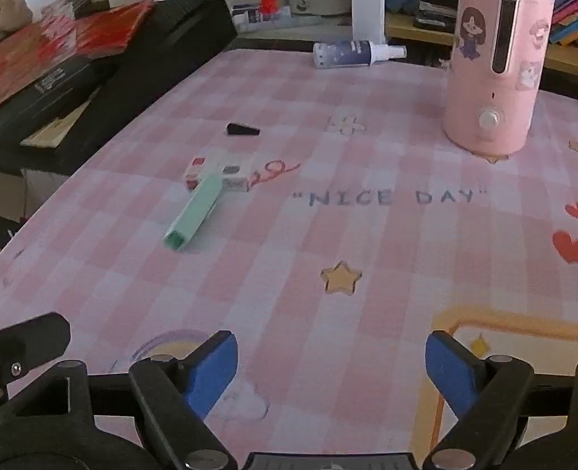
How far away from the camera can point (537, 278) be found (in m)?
0.250

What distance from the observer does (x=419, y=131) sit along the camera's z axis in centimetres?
38.3

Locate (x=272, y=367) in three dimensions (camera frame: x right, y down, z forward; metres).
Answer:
(-0.010, 0.074, 0.230)

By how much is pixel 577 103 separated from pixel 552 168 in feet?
0.603

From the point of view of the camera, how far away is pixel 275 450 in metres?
0.195

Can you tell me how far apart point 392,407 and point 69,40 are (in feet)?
2.195

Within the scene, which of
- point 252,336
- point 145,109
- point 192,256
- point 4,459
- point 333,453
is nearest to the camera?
point 4,459

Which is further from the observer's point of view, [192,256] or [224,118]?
[224,118]

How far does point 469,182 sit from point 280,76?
0.925 ft

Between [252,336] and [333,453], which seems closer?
[333,453]

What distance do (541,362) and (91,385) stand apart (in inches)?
9.19

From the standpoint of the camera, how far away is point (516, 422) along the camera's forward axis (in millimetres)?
67

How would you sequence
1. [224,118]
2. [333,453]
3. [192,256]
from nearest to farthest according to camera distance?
[333,453]
[192,256]
[224,118]

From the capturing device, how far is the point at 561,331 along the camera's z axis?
219 mm

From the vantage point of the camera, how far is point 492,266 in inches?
10.32

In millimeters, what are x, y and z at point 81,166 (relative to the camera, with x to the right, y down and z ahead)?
(-221, -72, 404)

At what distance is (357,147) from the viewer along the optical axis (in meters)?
0.374

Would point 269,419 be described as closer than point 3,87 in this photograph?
Yes

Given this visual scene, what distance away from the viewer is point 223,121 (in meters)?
0.429

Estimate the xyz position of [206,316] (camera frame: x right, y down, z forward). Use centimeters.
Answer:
(-5.2, 5.1, 25.8)

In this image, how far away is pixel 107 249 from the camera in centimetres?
31.1

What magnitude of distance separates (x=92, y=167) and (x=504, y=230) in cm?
38.8

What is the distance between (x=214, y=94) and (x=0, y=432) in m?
0.470
